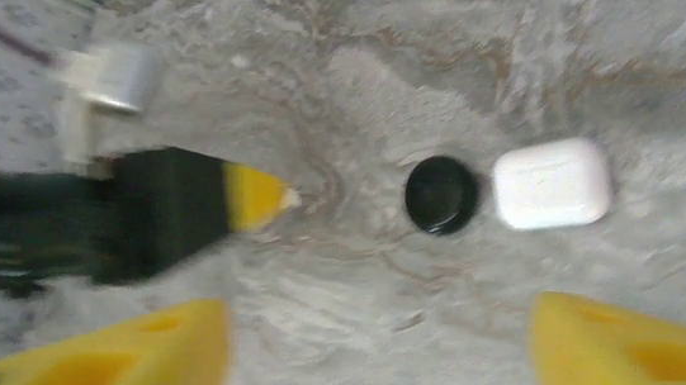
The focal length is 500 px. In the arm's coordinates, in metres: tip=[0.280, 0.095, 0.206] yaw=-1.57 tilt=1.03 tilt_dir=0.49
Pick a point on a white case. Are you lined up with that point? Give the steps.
White case: at (554, 183)
Spot straight below the gripper: (631, 329)
Gap right in the image ≈ -0.018 m
Gap up in the image ≈ 0.071 m
Image right, in the arm's axes = (cos(yaw), sin(yaw)) = (cos(-1.57), sin(-1.57)) = (0.001, -1.000)
Image up, in the arm's axes = (-sin(yaw), cos(yaw)) = (1.000, 0.001)
Move = gap right * image right + gap up * image up = -0.018 * (0.001, -1.000) + 0.071 * (1.000, 0.001) = (0.071, 0.018) m
Goal = tip + move = (0.280, 0.095) + (0.071, 0.018) = (0.351, 0.113) m
Distance to move = sqrt(0.071^2 + 0.018^2) = 0.073 m
Lined up (within 0.02 m)? 0.073 >= 0.02, so no
